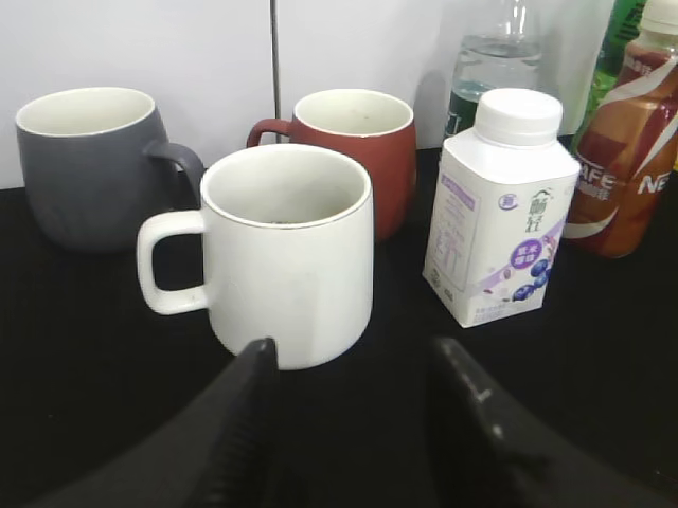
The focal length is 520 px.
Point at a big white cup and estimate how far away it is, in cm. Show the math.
Position in the image: (288, 255)
Endpoints: (137, 257), (373, 257)
Size in the image = 373 - 137 = 236 px
Actual size ≈ 11.2 cm
Depth = focal length * actual size / size in the image = 520 * 11.2 / 236 = 24.7 cm
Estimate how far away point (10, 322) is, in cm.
27.8
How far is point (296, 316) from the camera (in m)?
0.242
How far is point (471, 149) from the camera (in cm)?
26.2
